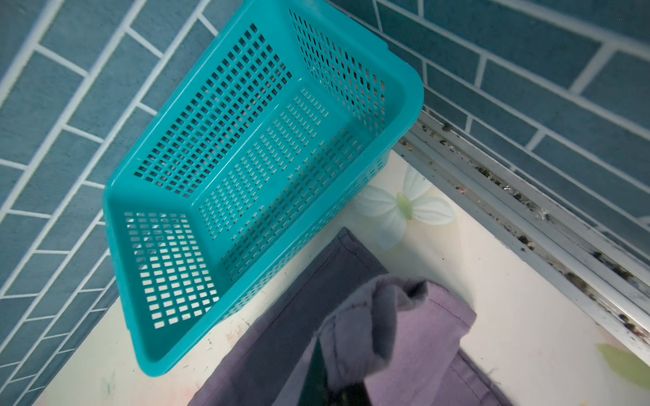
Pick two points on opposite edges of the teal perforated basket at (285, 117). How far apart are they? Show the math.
True size: about 35.9 cm
Edges: (125, 315), (361, 26)
Size in the image = sqrt((361 - 125)^2 + (315 - 26)^2) = 373 px
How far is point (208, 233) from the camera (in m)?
0.37
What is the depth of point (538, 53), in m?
0.14
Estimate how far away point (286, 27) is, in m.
0.29
